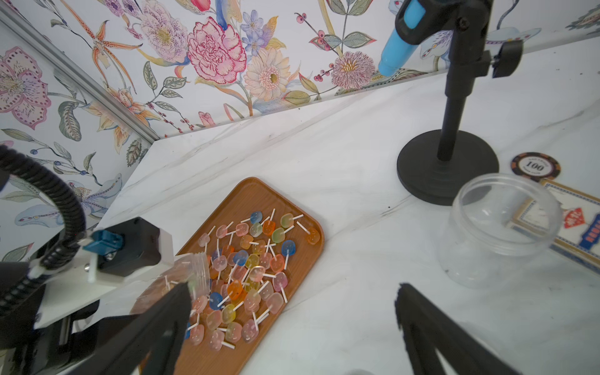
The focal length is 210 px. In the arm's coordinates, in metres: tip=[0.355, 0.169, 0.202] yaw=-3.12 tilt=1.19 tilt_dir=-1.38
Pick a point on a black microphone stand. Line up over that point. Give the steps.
Black microphone stand: pixel (447, 166)
Where the gripper would land: (361, 339)
Error right in the image: about 0.147 m
Error up in the image: about 0.165 m
Image right, in the arm's axes = (cos(yaw), sin(yaw)) = (cos(-3.12), sin(-3.12)) = (-1.000, -0.022)
Image up, in the arm's axes = (-sin(yaw), cos(yaw)) = (0.022, -1.000)
Move = error right * image right + error up * image up = 0.147 * (-1.000, -0.022) + 0.165 * (0.022, -1.000) = (-0.143, -0.168) m
Goal = tip + move = (0.355, 0.169) + (-0.143, -0.168) = (0.212, 0.001) m
Distance to move = sqrt((-0.143)^2 + (-0.168)^2) = 0.221 m
Lined up already (within 0.02 m)? 0.221 >= 0.02, so no
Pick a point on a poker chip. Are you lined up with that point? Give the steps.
Poker chip: pixel (535, 166)
Where the gripper would land: (361, 339)
Error right in the image: about 0.231 m
Error up in the image: about 0.148 m
Image right, in the arm's axes = (cos(yaw), sin(yaw)) = (cos(-3.12), sin(-3.12)) = (-1.000, -0.022)
Image up, in the arm's axes = (-sin(yaw), cos(yaw)) = (0.022, -1.000)
Move = error right * image right + error up * image up = 0.231 * (-1.000, -0.022) + 0.148 * (0.022, -1.000) = (-0.228, -0.153) m
Goal = tip + move = (0.355, 0.169) + (-0.228, -0.153) = (0.127, 0.016) m
Distance to move = sqrt((-0.228)^2 + (-0.153)^2) = 0.275 m
Lined up (within 0.02 m)? 0.275 >= 0.02, so no
